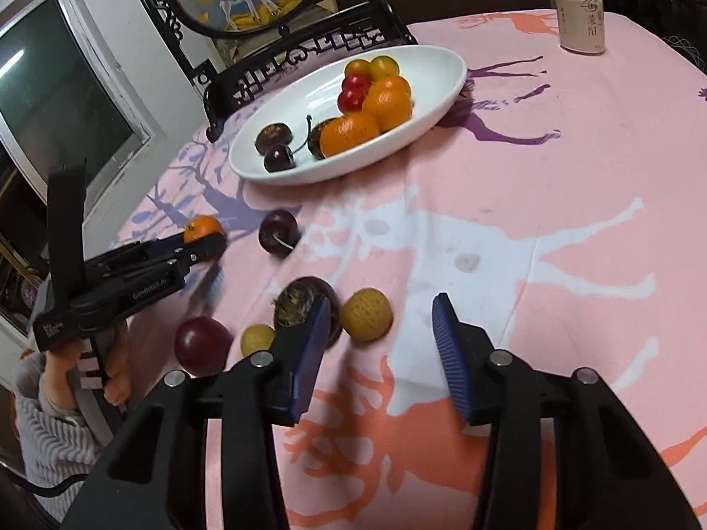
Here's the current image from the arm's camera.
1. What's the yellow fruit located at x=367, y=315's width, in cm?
2.6cm
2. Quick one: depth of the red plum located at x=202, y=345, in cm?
14.3cm
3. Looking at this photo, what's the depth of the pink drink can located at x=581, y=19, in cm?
23.0cm
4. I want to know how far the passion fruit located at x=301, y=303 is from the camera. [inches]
5.7in
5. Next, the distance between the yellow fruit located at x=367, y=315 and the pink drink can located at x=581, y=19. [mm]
385mm
